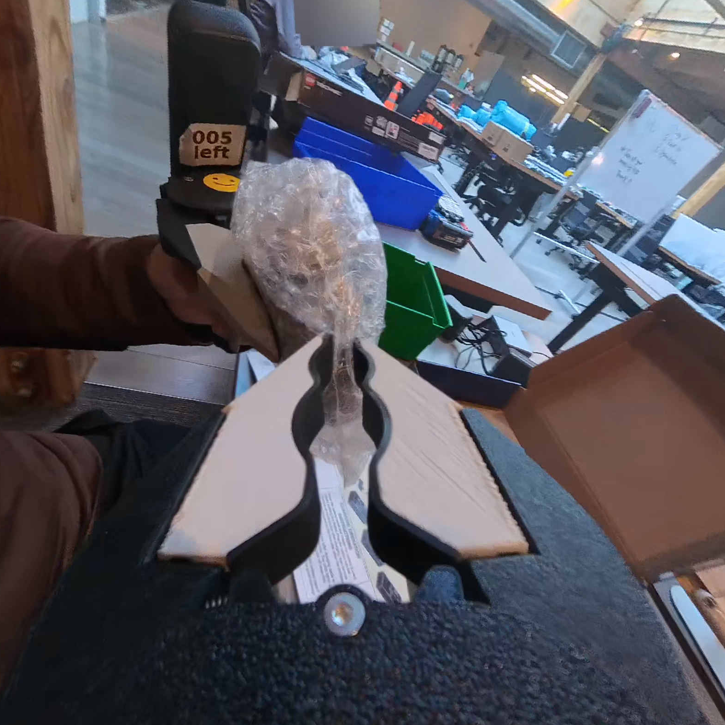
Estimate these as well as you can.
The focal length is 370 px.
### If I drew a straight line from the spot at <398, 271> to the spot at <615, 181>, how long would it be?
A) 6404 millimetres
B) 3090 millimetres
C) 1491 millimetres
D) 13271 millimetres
B

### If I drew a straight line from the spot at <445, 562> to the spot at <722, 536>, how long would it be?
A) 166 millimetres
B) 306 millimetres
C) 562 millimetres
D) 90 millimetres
C

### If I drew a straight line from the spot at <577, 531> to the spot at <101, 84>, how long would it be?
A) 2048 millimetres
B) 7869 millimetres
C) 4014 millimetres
C

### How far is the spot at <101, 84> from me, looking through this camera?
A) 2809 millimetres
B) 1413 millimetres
A

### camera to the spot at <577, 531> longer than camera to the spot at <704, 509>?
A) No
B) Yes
A

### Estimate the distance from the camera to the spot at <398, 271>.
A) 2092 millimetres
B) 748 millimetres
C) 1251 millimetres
B

